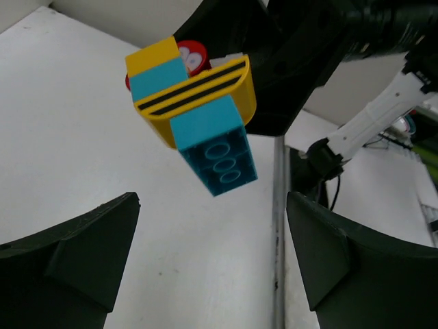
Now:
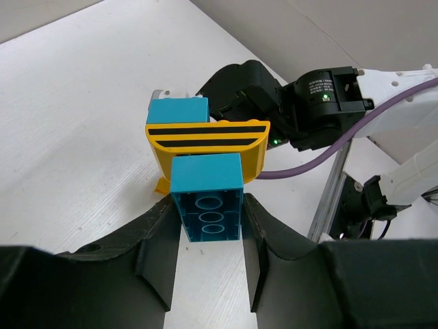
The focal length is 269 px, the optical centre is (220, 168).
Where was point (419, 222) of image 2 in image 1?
[364, 167]
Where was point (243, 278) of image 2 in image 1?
[226, 280]
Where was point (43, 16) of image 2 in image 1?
out of view
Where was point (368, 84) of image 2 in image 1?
moved
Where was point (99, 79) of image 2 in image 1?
[8, 133]
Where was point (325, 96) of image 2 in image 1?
moved
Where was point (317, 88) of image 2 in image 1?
moved
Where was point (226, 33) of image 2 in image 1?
[133, 48]
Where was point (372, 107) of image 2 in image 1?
moved
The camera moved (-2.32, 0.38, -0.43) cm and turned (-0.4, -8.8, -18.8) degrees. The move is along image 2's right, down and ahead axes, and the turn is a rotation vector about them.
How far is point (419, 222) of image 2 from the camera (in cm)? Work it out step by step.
In image 1: (364, 167)
Lens distortion: small
Without the rotation = (364, 167) rotated by (0.4, 8.8, 18.8) degrees = (413, 223)
Parallax in x = 413 - 419 = -6 px, too small to triangulate
Depth by eye ≈ 75.7 cm
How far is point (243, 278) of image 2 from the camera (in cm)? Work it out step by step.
In image 1: (226, 280)
Lens distortion: small
Without the rotation = (226, 280) rotated by (0.4, 8.8, 18.8) degrees = (230, 281)
Parallax in x = 230 - 243 = -13 px
Pixels from centre = 230 - 220 = 10 px
Depth = (focal length × move right - pixels from centre × move ahead) / parallax = (269 × (-2.32) - 10 × (-0.43)) / (-13) = (-624.08 - (-4.3)) / (-13) = -619.78 / (-13) = 47.7 cm
